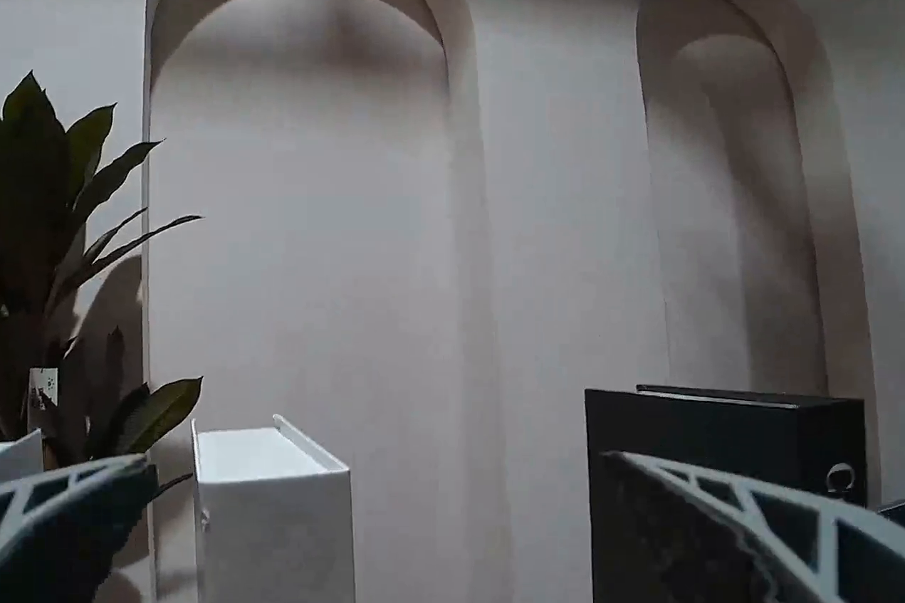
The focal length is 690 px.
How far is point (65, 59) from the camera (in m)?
1.432
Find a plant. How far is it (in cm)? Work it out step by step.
Position in the image: (33, 174)
Edge pixels: (16, 88), (45, 441)
Size in pixels = √((45 - 16)² + (441 - 88)²) = 354 px
Actual size ≈ 61.1 cm
Distance from the camera = focal length · actual size / size in pixels = 690 · 61.1 / 354 = 119.1 cm
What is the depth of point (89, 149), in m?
1.173
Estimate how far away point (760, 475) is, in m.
0.282
